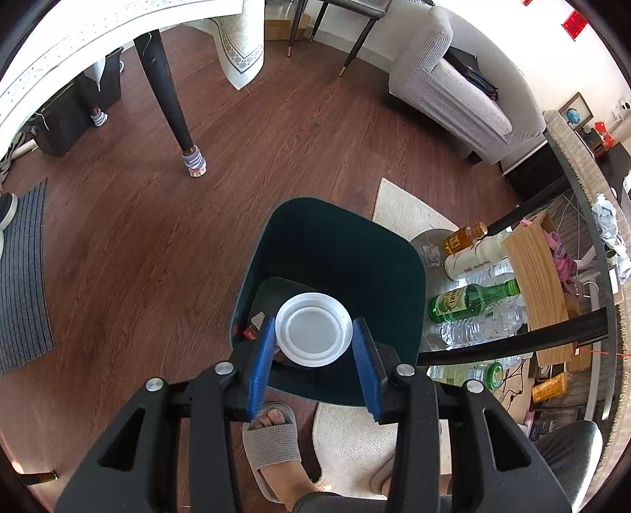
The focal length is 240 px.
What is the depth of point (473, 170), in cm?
104.3
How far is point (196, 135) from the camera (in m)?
0.60
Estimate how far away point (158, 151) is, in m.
0.54
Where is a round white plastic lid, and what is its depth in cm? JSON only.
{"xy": [314, 330], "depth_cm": 12.9}
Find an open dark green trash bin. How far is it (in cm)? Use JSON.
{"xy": [398, 272], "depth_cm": 34.5}
